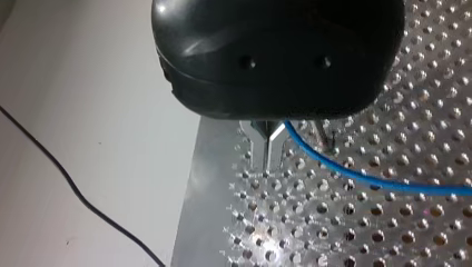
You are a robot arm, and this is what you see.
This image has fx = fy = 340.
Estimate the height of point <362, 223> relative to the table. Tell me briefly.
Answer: It's 0mm up.
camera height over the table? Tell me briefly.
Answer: The camera is at 273mm.
